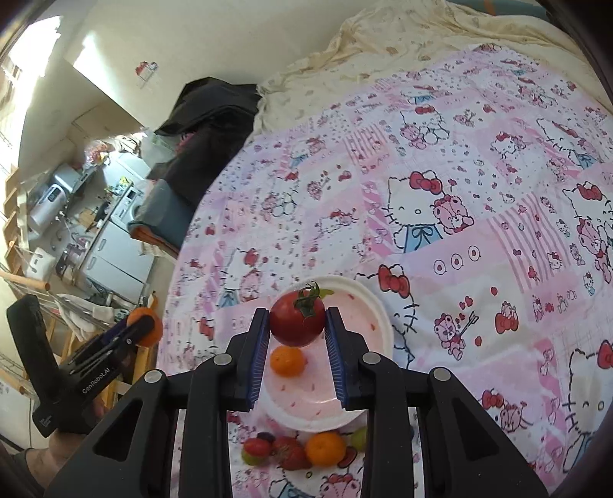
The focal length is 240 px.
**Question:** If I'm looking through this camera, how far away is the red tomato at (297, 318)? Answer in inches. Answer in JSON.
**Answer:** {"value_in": 4.4}

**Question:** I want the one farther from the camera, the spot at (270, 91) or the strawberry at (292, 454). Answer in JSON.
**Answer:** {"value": "spot at (270, 91)"}

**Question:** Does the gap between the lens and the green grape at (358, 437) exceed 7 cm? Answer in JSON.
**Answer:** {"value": true}

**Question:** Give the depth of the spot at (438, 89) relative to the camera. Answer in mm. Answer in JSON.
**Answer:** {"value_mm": 365}

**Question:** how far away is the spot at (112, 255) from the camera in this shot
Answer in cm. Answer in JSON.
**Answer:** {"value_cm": 197.3}

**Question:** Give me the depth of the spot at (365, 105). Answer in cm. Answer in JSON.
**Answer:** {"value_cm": 50.7}

